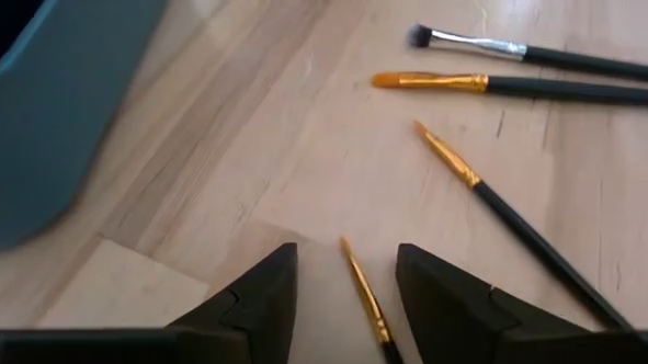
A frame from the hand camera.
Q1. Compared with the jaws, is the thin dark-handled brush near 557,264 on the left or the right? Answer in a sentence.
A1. The side of the gripper that the thin dark-handled brush near 557,264 is on is the right.

